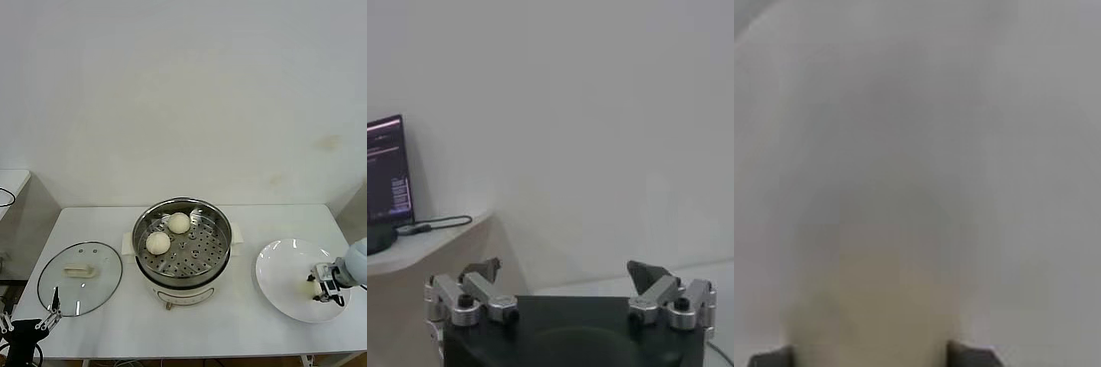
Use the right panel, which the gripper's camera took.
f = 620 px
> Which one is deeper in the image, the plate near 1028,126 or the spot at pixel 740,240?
plate near 1028,126
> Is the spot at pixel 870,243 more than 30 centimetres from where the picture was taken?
Nope.
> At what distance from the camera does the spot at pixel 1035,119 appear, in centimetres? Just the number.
27.7
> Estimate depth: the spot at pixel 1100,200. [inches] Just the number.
11.5
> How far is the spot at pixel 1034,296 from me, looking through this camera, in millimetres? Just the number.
282
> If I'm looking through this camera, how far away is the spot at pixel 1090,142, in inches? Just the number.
11.3
